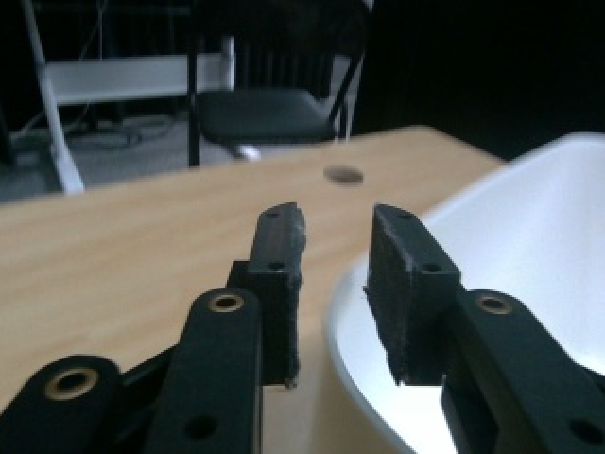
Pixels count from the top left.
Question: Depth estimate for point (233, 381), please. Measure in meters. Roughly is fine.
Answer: 0.06 meters

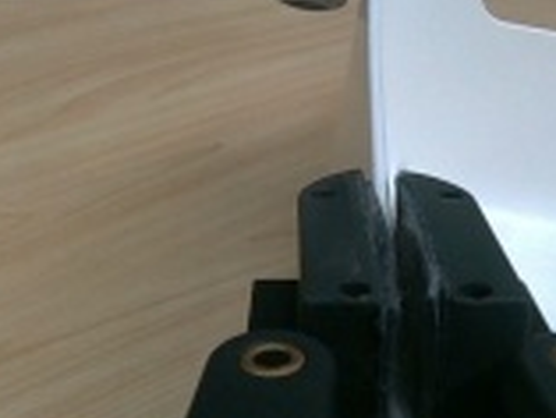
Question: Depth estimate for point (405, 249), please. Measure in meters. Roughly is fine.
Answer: 0.09 meters

